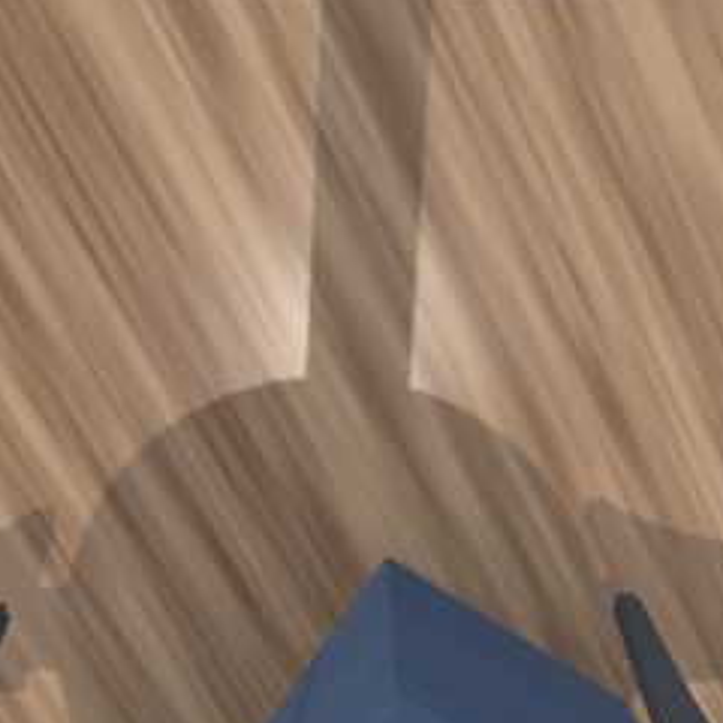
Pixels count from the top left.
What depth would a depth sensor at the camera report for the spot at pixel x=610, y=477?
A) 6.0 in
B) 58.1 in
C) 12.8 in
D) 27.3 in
A
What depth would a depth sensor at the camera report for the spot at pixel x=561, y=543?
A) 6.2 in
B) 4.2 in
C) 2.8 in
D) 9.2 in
A
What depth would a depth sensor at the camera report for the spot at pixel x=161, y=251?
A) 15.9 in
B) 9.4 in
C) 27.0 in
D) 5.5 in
D
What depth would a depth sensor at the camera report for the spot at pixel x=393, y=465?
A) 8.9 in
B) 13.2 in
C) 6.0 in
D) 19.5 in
C
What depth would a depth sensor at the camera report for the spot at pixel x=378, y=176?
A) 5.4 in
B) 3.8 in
A
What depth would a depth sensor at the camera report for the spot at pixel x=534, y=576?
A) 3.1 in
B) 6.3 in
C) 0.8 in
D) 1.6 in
B
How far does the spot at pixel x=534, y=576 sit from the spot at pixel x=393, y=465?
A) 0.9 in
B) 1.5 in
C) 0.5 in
B
